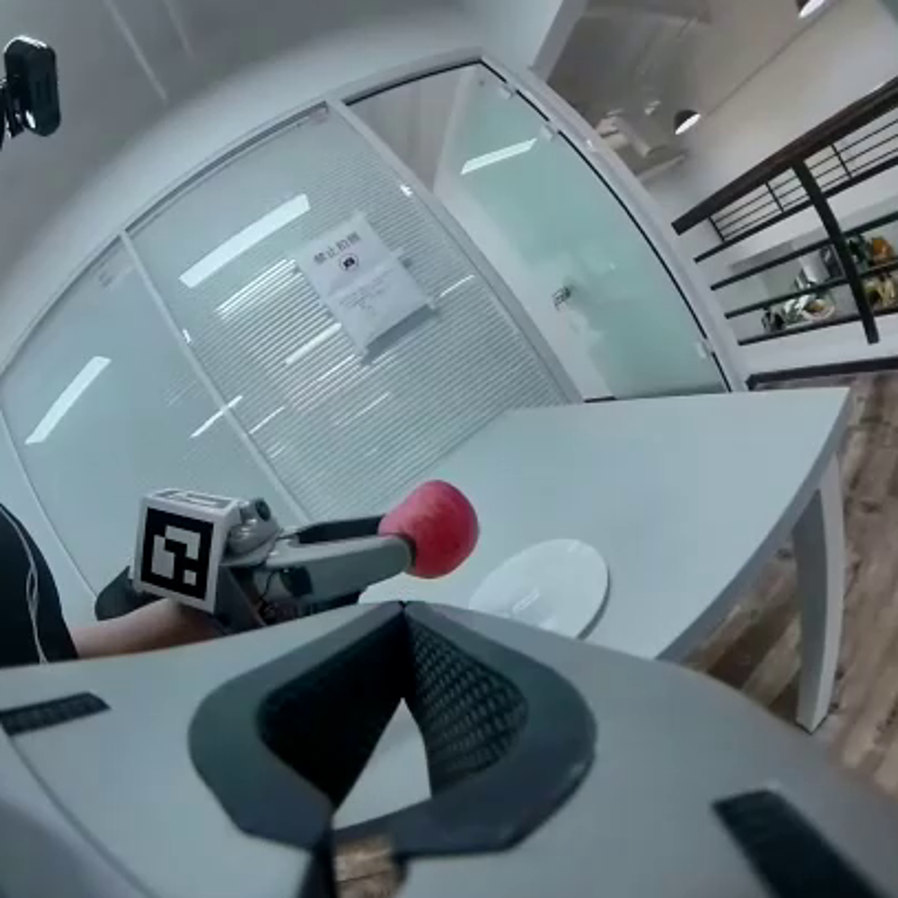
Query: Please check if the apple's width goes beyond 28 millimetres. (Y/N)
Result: Y.
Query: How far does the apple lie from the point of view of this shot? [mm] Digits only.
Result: 224
